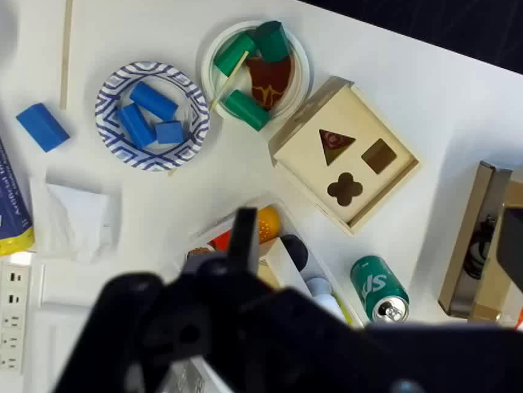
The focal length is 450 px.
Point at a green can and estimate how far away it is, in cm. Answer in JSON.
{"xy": [378, 286], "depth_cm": 68.7}
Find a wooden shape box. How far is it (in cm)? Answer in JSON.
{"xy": [348, 158], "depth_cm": 64.2}
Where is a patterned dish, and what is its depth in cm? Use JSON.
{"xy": [106, 119], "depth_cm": 62.0}
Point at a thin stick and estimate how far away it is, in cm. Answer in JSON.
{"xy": [67, 33], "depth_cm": 60.7}
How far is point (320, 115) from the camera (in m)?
0.615
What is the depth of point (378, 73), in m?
0.671
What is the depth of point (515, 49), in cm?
144.3
